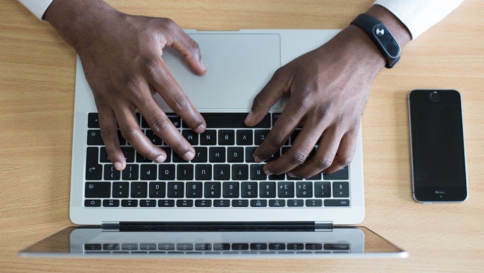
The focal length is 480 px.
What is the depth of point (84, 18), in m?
0.508
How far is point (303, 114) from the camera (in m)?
0.483
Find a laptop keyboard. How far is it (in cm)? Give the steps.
Location: (205, 171)
Endpoints: (86, 165), (348, 177)
Size in the image = sqrt((348 - 86)**2 + (177 - 165)**2) = 262 px
Physical size ~ 27.3 cm
Distance = focal length * physical size / size in the image = 480 * 27.3 / 262 = 50.0 cm
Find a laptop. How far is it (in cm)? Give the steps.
Location: (214, 172)
Endpoints: (72, 184), (359, 157)
Size in the image = sqrt((359 - 72)**2 + (184 - 157)**2) = 288 px
Physical size ~ 30.0 cm
Distance = focal length * physical size / size in the image = 480 * 30.0 / 288 = 50.0 cm
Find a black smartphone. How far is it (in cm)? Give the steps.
Location: (437, 145)
Endpoints: (432, 90), (441, 201)
Size in the image = sqrt((441 - 432)**2 + (201 - 90)**2) = 111 px
Physical size ~ 11.9 cm
Distance = focal length * physical size / size in the image = 480 * 11.9 / 111 = 51.5 cm
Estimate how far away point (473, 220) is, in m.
0.508
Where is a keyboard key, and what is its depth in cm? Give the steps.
Location: (93, 165)
Endpoints: (91, 147), (94, 179)
Size in the image = sqrt((94 - 91)**2 + (179 - 147)**2) = 32 px
Physical size ~ 3.4 cm
Distance = focal length * physical size / size in the image = 480 * 3.4 / 32 = 51.0 cm
